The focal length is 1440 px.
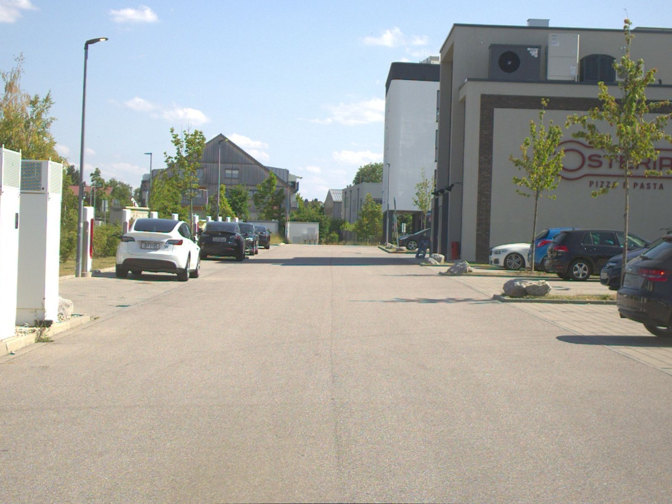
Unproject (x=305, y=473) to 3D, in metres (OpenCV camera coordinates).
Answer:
(-0.18, 1.35, 8.82)

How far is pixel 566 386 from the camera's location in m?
13.2

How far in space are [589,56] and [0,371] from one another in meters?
44.2

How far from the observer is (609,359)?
15802 millimetres

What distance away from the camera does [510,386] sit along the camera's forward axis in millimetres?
13187

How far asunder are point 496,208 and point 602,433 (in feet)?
145

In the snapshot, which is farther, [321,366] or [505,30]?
[505,30]

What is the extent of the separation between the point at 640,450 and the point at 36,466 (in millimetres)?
4029

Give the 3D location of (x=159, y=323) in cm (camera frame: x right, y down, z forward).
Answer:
(-267, 107, 2172)

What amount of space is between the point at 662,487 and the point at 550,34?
166ft

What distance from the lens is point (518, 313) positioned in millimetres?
23834

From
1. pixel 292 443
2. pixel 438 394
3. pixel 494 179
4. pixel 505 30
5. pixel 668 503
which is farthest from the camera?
pixel 505 30

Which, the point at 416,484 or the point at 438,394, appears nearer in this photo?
the point at 416,484

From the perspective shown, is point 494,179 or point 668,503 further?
point 494,179

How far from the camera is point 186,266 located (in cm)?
3775

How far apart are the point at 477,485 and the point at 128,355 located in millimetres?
8562

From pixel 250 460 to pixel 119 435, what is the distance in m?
1.44

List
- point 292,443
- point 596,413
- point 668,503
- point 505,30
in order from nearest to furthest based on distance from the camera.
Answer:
point 668,503 → point 292,443 → point 596,413 → point 505,30

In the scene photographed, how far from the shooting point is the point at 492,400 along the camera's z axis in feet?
40.3

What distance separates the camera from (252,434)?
10385 mm

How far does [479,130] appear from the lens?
54243 mm

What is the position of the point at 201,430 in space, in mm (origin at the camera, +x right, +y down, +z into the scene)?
(-996, 1310, 10645)

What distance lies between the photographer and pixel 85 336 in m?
19.2
